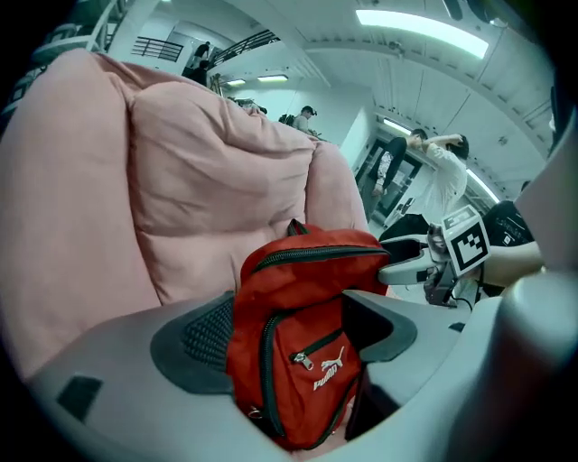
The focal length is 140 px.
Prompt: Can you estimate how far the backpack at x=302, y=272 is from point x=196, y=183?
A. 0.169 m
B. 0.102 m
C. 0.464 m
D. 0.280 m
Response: A. 0.169 m

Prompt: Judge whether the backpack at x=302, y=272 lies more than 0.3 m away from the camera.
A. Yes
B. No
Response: B. No

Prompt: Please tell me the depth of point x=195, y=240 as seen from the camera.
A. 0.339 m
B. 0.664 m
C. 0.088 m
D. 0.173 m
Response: D. 0.173 m

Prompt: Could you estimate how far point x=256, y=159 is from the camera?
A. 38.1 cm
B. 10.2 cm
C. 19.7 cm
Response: C. 19.7 cm

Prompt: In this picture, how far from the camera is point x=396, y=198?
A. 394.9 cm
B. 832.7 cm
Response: A. 394.9 cm

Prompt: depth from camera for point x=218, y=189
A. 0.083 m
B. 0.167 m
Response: B. 0.167 m

